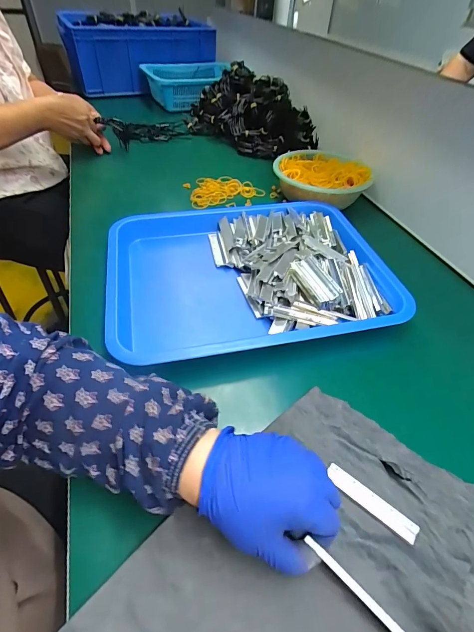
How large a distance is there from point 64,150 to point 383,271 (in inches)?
39.13

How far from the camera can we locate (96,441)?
0.261m

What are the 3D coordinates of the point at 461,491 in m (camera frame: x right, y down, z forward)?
(0.205, 0.161, 0.309)

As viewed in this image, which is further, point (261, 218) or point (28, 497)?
point (261, 218)

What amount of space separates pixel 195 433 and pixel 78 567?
14.5 centimetres

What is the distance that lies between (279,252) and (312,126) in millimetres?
473

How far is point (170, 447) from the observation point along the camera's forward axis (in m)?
0.243

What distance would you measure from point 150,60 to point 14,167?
0.745 metres

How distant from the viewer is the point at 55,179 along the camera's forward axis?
0.882 metres

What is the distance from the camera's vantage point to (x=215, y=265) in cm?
51.7

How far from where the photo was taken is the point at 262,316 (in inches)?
17.38

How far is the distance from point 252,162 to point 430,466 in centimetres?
75.3

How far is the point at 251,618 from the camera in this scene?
242mm

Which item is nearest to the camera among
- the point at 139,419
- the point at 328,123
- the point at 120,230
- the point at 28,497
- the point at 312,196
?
the point at 139,419

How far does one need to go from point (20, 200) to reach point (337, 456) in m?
0.882

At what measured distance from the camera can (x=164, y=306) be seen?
452 millimetres

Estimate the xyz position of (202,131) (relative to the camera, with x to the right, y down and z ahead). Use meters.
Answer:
(-0.094, -0.505, 0.924)

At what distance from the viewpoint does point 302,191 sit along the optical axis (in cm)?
61.6

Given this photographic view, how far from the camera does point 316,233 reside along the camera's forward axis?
21.96 inches

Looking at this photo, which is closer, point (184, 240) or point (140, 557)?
point (140, 557)

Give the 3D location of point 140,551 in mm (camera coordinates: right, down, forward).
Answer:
(-75, 184, 263)

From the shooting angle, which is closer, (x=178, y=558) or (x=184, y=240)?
(x=178, y=558)

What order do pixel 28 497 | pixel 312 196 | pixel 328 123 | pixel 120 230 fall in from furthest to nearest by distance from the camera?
1. pixel 328 123
2. pixel 312 196
3. pixel 120 230
4. pixel 28 497
